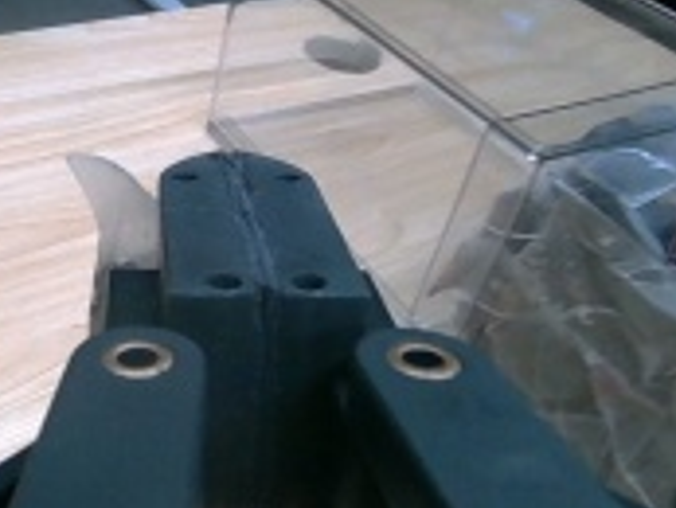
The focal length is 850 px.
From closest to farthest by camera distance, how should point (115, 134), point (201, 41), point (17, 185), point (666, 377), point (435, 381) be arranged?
point (435, 381), point (666, 377), point (17, 185), point (115, 134), point (201, 41)

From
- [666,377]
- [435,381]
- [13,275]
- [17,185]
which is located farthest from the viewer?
[17,185]

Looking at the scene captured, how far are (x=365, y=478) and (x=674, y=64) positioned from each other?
0.370 m

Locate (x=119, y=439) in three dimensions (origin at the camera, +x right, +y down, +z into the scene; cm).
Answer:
(-1.6, 1.4, 6.2)

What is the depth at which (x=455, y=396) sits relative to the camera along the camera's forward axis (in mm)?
73

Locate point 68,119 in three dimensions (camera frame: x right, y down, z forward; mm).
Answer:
(-138, -69, 418)

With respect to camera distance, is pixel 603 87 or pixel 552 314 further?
pixel 603 87

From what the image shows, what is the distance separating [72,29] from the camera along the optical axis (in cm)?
48.7

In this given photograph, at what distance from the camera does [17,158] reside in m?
0.383

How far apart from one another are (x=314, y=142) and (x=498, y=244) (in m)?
0.101

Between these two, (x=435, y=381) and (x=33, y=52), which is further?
(x=33, y=52)

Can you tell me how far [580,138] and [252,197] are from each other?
215 millimetres

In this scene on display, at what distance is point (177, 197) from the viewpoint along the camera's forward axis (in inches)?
4.10

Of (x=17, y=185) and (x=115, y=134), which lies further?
(x=115, y=134)

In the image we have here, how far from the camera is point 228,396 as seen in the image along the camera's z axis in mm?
84

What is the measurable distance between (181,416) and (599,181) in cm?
24.5

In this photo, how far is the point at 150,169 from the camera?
405 mm

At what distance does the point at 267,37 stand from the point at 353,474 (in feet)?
1.063

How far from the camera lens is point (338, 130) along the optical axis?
35.7 centimetres

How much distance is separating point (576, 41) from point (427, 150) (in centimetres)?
15.9

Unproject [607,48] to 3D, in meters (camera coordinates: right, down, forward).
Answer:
(0.123, -0.097, 0.427)

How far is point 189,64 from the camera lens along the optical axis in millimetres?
490

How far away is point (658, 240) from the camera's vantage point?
286mm
